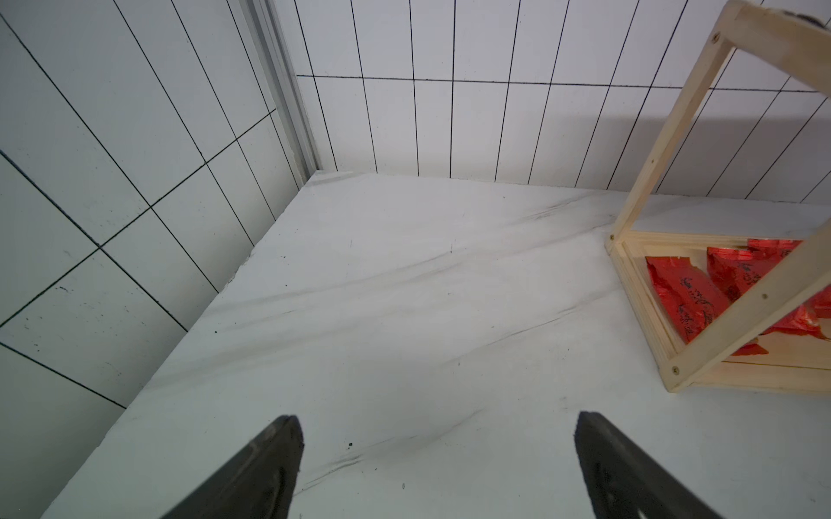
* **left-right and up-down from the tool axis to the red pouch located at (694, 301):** 23.2 centimetres right, then 5.8 centimetres down
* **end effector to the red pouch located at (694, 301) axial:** 15.1 centimetres
